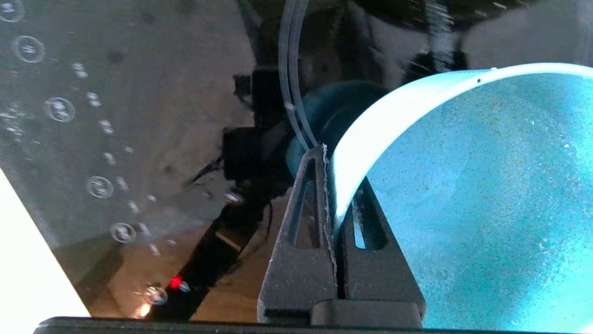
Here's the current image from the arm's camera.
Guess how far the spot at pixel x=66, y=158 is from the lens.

19 centimeters.

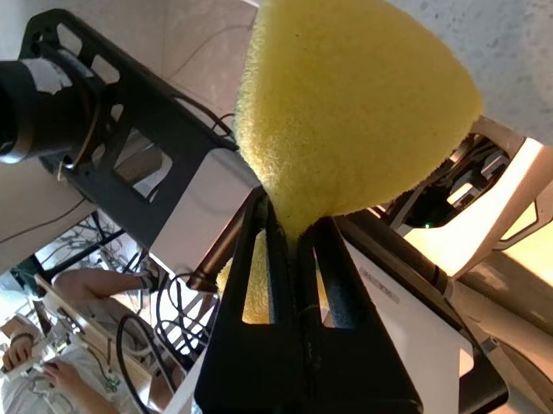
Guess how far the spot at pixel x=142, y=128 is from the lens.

39 centimeters.

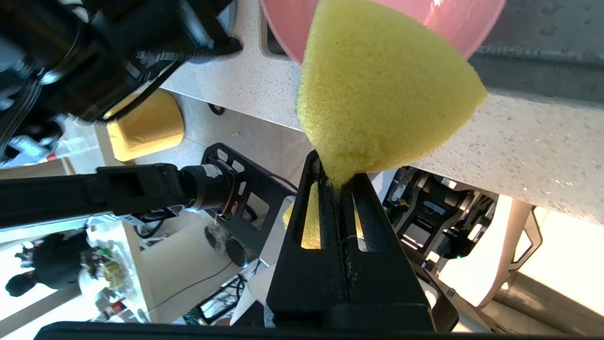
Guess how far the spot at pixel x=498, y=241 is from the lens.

93 centimeters.

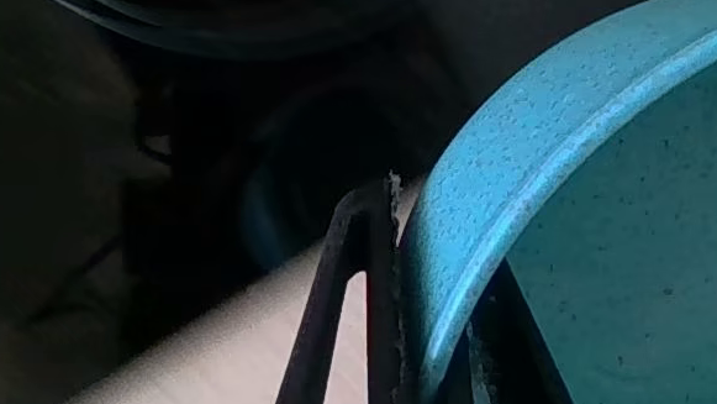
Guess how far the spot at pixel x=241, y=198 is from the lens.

26 centimeters.

